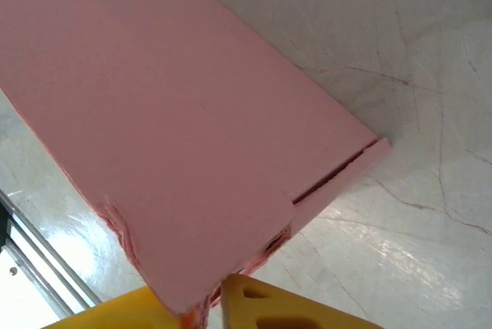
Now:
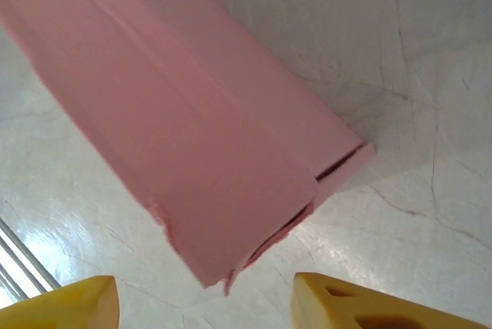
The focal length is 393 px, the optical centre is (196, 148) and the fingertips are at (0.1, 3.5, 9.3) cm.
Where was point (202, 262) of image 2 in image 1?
[165, 282]
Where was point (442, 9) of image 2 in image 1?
out of view
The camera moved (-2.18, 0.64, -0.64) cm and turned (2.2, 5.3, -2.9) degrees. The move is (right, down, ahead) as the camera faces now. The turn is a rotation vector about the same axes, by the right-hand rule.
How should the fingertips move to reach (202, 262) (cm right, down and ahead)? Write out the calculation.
In image 1: (165, 282)
Lens distortion: small
Without the rotation = (165, 282) rotated by (-2.2, -5.3, 2.9) degrees = (120, 298)
Shift in x = 120 − 202 = -82 px
Pixels from centre = 120 − 196 = -76 px
Depth = (focal length × move right − pixels from centre × move ahead) / shift = (393 × (-2.18) − (-76) × (-0.64)) / (-82) = (-856.74 − 48.64) / (-82) = -905.38 / (-82) = 11.0 cm
Right of the camera = (x − centre x) × depth / focal length = (202 − 196) × 11.0 / 393 = 0.2 cm
Down from the camera = (y − centre y) × depth / focal length = (262 − 148) × 11.0 / 393 = 3.2 cm
From the fingertips = (right, down, depth) − fingertips = (0.2, 3.2, 11.0) − (0.1, 3.5, 9.3) = (0.1, -0.3, 1.7) cm
Between the fingers? no
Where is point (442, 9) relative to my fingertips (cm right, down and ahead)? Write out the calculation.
In image 1: out of view, so can't triangulate
Depth by eye ≈ 16.4 cm
Right of the camera ≈ 10.4 cm
Down from the camera ≈ -5.9 cm
From the fingertips = (right, down, depth) − fingertips = (10.4, -5.9, 16.4) − (0.1, 3.5, 9.3) = (10.3, -9.4, 7.1) cm
Between the fingers? no
